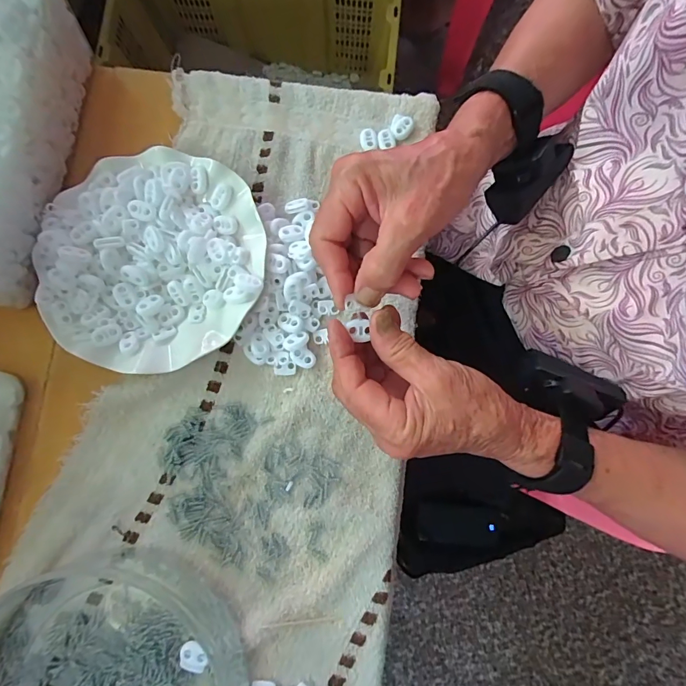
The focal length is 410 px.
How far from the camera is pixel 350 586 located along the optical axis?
0.321 m

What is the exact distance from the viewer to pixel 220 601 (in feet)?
1.030

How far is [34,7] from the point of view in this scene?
309mm

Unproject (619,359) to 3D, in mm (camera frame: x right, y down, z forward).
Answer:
(212, 13, 318)

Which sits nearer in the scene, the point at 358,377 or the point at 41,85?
the point at 358,377

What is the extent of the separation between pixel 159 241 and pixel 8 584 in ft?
0.947

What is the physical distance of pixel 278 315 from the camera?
1.126 ft

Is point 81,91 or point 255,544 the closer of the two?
point 255,544

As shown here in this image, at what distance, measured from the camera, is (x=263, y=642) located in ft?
1.032

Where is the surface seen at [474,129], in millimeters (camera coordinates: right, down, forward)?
(80, -130, 251)

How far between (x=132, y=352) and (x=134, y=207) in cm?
11.7

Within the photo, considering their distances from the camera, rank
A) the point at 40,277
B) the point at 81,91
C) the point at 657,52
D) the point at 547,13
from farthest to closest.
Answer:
the point at 81,91
the point at 40,277
the point at 547,13
the point at 657,52

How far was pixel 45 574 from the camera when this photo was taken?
320 mm

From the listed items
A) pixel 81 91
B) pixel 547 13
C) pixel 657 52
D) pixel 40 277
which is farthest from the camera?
pixel 81 91

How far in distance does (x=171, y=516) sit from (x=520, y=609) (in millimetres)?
755

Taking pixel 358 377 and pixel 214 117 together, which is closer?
pixel 358 377

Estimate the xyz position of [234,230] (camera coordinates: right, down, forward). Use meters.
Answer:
(-0.089, -0.092, 0.341)

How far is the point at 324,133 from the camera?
37.8 centimetres

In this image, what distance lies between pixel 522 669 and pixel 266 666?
0.703m

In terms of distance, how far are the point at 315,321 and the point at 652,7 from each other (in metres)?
0.291

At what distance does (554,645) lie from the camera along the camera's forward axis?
779 mm

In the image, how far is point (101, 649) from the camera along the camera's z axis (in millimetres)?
305

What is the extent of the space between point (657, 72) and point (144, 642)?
50.7cm
